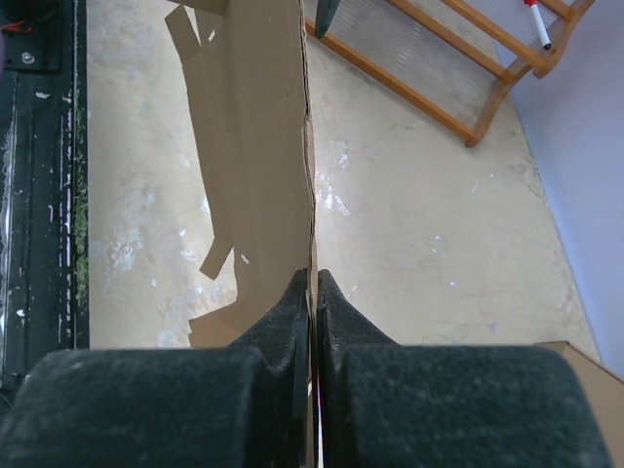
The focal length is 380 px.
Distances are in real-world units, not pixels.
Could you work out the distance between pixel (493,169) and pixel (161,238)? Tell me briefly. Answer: Straight line: 534 mm.
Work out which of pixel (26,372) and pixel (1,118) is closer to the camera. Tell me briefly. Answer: Pixel (26,372), it seems.
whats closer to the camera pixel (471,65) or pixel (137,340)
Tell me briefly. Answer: pixel (137,340)
